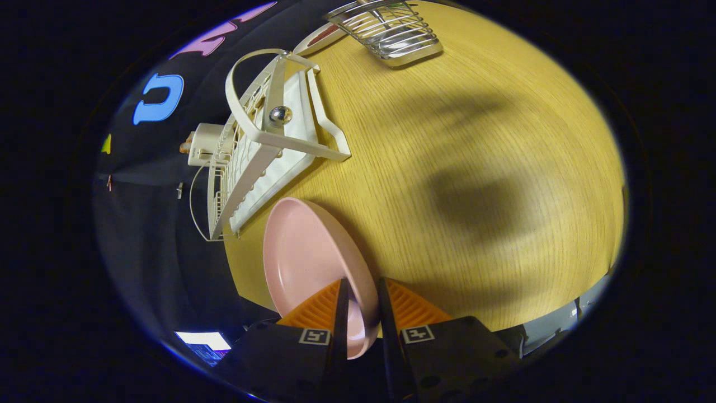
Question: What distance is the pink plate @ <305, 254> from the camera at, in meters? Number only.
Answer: 0.189

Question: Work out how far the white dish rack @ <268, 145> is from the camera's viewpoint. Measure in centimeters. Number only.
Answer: 10.7

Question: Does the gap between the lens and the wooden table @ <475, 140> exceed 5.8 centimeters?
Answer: Yes

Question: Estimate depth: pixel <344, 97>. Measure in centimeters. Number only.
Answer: 16.2

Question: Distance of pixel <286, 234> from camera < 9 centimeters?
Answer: No

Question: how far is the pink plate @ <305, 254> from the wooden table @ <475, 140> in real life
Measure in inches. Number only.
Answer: 7.8

